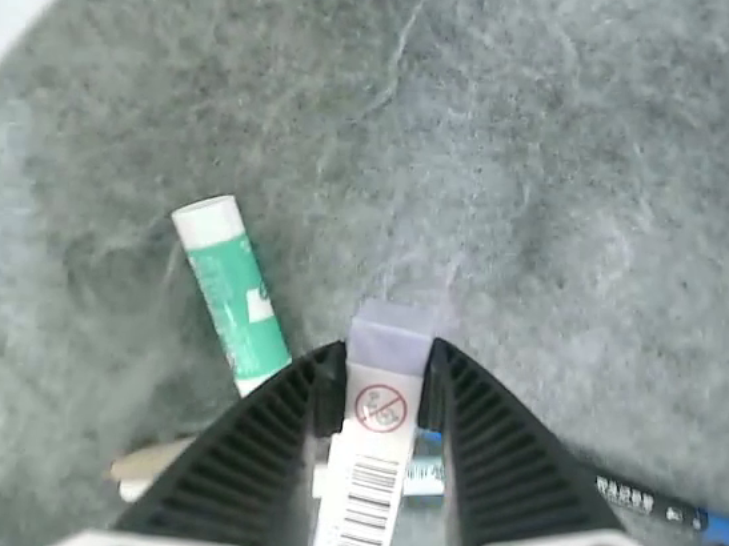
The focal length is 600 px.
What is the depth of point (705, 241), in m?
0.20
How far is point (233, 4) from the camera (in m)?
0.18
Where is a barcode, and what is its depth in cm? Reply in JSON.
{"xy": [363, 536], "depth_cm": 13.4}
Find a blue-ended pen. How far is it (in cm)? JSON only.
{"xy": [719, 529], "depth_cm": 22.7}
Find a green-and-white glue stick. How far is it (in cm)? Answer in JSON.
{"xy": [209, 225], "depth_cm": 19.2}
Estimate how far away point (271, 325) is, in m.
0.20
